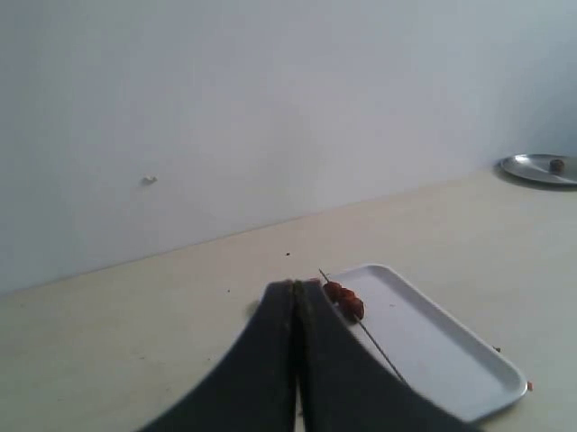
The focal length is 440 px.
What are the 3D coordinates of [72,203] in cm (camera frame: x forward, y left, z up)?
(61.4, 29.4, -1.1)

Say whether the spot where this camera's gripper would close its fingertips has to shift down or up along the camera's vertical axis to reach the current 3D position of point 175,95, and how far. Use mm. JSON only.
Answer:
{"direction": "up", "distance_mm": 171}

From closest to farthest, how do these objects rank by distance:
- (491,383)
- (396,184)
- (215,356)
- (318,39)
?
(491,383), (215,356), (318,39), (396,184)

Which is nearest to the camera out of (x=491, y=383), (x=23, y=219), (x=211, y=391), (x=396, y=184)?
(x=211, y=391)

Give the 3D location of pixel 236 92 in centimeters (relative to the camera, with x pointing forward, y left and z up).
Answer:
(65.8, 7.4, 15.4)

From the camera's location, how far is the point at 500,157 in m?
1.006

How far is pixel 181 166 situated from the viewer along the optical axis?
2.185ft

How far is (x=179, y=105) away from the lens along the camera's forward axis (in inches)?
24.75

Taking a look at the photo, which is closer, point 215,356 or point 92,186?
point 215,356

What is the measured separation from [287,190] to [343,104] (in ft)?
0.572

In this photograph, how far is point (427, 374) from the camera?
44.2 centimetres

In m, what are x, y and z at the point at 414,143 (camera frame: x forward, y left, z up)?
(0.865, -0.249, 0.102)

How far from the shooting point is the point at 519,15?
2.798 feet

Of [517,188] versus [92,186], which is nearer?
[92,186]

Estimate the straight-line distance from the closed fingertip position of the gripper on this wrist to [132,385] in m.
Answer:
0.396

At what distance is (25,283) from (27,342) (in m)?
0.134

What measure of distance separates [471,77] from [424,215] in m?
0.293

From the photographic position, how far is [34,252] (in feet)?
2.020

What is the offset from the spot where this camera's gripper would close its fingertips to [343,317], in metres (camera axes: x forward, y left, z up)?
(0.412, -0.066, -0.113)

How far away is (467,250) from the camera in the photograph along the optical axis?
67.2cm

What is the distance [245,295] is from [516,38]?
72.5 centimetres

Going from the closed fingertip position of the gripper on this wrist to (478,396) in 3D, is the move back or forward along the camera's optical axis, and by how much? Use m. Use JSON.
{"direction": "forward", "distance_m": 0.294}

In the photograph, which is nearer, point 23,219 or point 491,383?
point 491,383

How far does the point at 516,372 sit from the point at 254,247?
39.9 centimetres

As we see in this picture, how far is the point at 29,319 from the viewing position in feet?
1.834

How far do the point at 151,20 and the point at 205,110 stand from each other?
5.39 inches

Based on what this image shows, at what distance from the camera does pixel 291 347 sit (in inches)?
3.68
